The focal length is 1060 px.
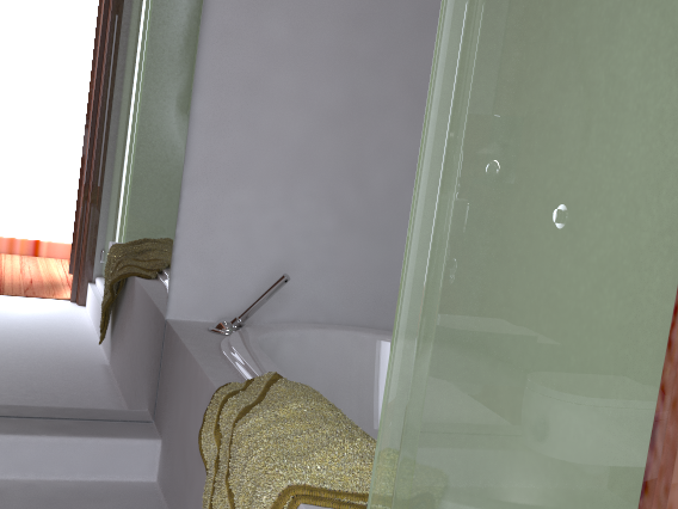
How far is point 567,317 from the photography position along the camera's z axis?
45.7 inches

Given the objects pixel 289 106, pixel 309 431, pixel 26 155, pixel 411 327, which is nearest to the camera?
pixel 411 327

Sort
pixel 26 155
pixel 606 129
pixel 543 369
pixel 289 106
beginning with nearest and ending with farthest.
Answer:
pixel 606 129 → pixel 543 369 → pixel 26 155 → pixel 289 106

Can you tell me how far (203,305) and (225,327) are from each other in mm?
175

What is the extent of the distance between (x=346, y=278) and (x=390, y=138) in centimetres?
48

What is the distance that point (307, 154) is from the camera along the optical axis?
3.34 meters

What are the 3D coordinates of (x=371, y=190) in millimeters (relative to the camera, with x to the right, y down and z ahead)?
(107, -206, 3416)

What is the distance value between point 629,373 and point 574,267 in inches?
6.4

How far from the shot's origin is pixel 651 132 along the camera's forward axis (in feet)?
3.43

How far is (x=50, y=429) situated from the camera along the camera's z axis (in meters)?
3.11

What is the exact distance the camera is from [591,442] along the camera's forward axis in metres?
1.09

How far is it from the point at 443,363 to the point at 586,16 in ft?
1.71

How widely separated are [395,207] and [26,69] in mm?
1190

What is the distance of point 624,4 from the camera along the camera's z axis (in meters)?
1.11

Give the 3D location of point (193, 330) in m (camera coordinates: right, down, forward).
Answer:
(-0.43, 0.22, 3.16)

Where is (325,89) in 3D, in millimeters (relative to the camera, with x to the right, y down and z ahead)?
(-41, -515, 3319)

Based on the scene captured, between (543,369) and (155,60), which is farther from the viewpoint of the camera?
(155,60)

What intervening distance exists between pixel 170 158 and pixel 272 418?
125 centimetres

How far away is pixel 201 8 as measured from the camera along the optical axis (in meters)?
3.15

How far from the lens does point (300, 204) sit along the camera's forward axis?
335cm

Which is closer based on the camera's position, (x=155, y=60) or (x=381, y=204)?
(x=155, y=60)

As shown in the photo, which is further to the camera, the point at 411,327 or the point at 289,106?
the point at 289,106

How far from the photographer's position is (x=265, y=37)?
3241mm
